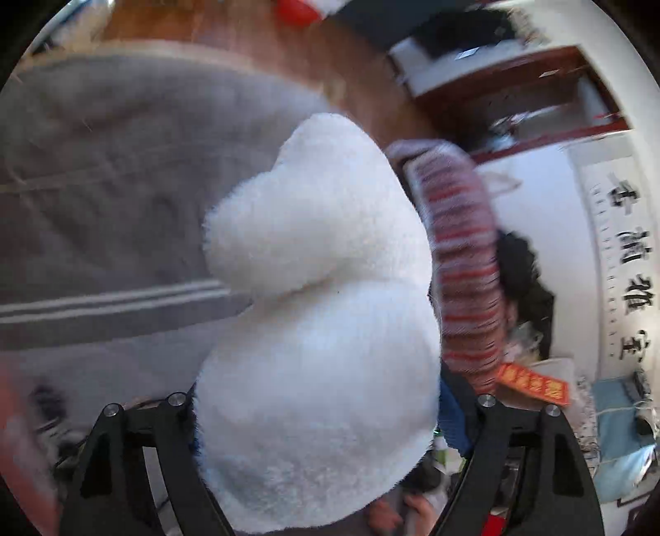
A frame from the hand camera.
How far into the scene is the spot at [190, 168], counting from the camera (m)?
Roughly 0.214 metres.
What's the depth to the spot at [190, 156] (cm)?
Approximately 21.2 centimetres.
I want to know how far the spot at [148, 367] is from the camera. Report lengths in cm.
17.7 centimetres, roughly.
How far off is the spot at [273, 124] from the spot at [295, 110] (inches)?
Close to 2.5 inches.
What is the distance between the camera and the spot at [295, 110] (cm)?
About 32.6 centimetres from the camera.
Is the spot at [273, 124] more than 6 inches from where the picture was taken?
Yes.
